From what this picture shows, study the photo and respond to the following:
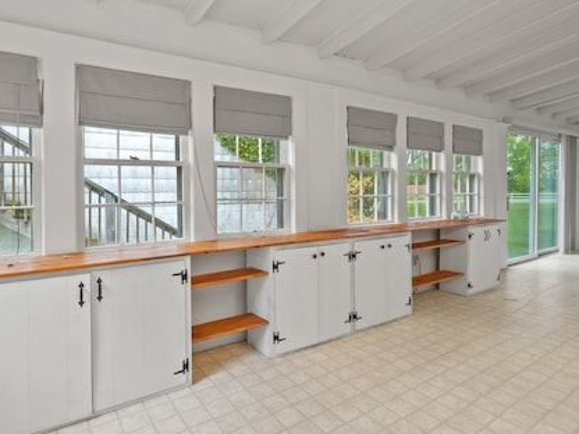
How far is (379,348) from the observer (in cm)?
354

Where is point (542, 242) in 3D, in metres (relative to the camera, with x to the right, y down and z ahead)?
(5.34, 0.52, 8.16)

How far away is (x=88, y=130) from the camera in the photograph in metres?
2.91

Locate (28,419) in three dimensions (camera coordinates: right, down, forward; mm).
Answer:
(-1583, 1219, 2225)

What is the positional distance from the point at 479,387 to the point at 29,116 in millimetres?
3870

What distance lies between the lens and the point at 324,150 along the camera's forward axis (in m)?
4.21

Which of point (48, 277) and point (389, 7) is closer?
point (48, 277)

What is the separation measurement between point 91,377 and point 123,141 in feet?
6.03

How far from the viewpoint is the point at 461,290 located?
5269 mm

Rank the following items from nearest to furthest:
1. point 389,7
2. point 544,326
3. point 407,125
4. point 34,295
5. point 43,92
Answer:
point 34,295 → point 43,92 → point 389,7 → point 544,326 → point 407,125

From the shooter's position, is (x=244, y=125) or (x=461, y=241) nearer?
(x=244, y=125)

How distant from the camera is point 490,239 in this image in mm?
5521

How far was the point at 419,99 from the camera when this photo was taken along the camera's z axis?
5341 mm

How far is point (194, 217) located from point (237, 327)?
1.05 m

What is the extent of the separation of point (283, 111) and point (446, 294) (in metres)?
3.48

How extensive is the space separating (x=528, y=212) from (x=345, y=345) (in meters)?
6.20

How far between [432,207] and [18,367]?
5.34m

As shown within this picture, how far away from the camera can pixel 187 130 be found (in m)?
3.27

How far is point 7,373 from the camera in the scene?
2146 millimetres

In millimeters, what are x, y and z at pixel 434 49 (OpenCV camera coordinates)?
(1708, -1992, 4355)

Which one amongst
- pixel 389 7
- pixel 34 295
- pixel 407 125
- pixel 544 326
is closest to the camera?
pixel 34 295

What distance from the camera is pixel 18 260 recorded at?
8.25ft

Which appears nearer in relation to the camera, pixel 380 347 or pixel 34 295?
pixel 34 295
